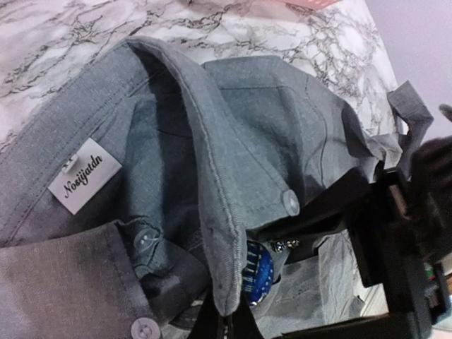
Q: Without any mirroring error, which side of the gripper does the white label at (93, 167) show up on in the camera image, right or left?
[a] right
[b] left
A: [b]
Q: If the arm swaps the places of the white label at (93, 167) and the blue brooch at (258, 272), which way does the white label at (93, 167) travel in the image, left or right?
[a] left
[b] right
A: [b]
